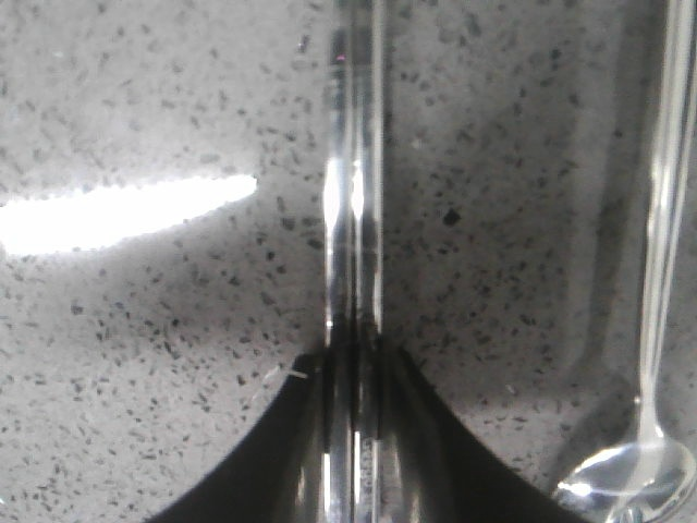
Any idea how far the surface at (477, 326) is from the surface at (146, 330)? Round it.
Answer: 0.07 m
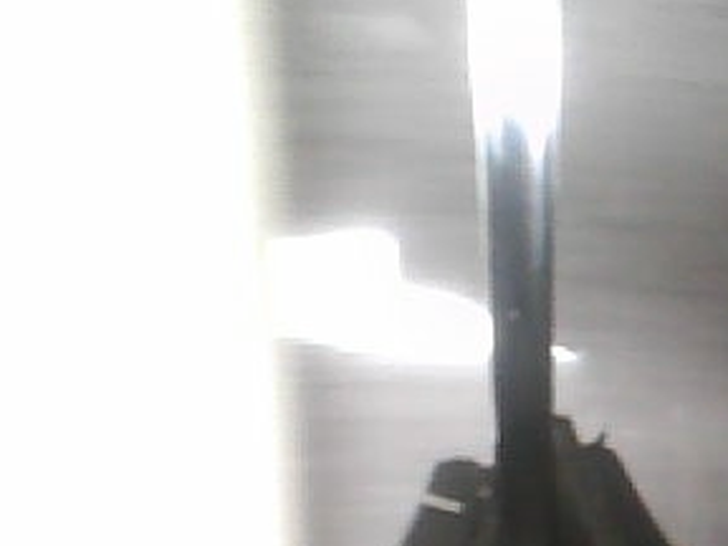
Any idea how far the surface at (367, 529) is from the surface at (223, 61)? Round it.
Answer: 0.07 m
